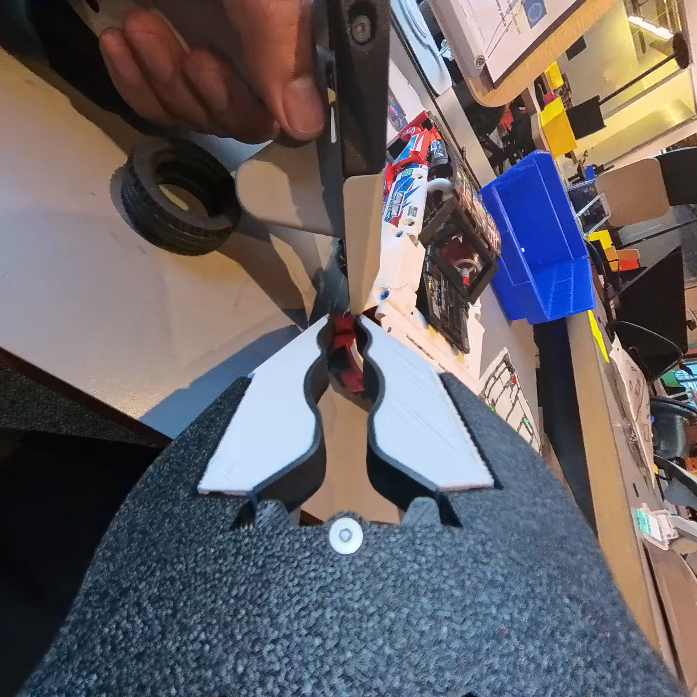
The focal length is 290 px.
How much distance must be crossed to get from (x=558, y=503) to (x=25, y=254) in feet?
0.552

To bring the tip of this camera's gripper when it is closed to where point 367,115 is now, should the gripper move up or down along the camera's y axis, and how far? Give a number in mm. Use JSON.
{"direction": "up", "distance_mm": 62}

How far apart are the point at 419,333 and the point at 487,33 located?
0.488 m

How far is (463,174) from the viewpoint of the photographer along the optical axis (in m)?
0.228

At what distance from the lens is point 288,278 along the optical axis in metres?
0.173

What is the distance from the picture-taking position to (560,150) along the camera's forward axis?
61.32 inches

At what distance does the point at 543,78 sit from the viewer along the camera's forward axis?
2.930 meters

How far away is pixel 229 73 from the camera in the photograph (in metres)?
0.106

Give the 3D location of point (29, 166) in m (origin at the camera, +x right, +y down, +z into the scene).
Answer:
(-0.113, -0.065, 0.104)

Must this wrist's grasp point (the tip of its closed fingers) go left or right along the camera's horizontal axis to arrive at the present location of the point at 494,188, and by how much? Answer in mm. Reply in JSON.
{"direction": "right", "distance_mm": 186}

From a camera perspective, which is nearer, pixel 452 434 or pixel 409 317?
pixel 452 434

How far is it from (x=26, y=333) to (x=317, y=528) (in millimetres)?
111

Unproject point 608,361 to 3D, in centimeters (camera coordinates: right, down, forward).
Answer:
(44.7, 2.2, 50.3)

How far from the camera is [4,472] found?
0.524ft

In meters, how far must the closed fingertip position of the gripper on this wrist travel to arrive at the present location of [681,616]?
0.500

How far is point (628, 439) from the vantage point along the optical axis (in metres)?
0.426

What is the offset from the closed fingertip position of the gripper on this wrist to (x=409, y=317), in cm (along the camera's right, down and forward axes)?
(3.5, -0.4, 1.4)

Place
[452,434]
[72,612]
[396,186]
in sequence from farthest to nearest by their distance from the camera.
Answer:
[396,186], [452,434], [72,612]

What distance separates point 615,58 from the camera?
3.950 m

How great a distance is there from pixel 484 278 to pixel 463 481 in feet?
0.660

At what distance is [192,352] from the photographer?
126 mm

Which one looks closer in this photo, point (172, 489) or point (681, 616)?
point (172, 489)

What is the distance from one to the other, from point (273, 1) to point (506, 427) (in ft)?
0.448

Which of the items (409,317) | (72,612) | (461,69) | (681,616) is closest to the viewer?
(72,612)

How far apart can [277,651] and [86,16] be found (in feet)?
0.612

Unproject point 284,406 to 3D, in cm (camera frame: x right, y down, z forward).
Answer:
(-1.8, 1.6, 8.4)

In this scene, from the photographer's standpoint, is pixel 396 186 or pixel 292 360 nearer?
pixel 292 360
